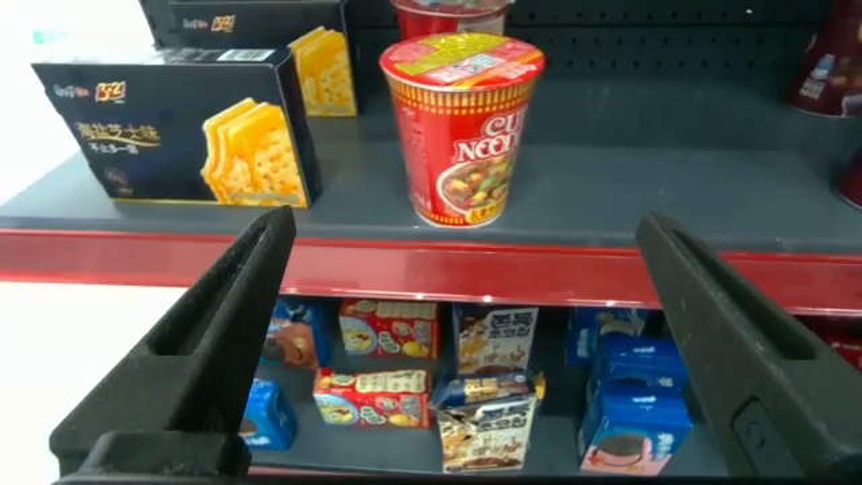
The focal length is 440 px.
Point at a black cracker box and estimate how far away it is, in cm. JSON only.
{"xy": [183, 116], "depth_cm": 26.2}
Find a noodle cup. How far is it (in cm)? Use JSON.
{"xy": [462, 76], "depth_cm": 22.1}
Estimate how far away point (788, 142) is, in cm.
36.6
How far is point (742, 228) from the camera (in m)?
0.267
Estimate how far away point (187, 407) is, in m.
0.071
